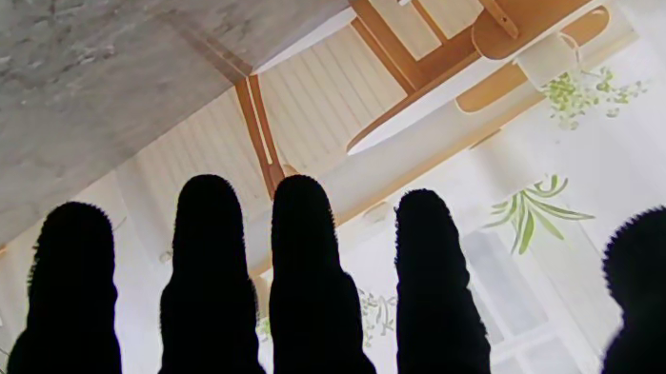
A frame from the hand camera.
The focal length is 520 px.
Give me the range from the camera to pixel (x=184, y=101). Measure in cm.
44.9 centimetres

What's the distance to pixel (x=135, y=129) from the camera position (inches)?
17.4 inches

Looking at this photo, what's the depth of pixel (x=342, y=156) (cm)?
50.1 centimetres

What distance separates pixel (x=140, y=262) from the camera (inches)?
21.3 inches

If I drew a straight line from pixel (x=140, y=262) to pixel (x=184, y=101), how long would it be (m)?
0.187 metres

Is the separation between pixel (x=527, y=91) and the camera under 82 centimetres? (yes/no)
yes

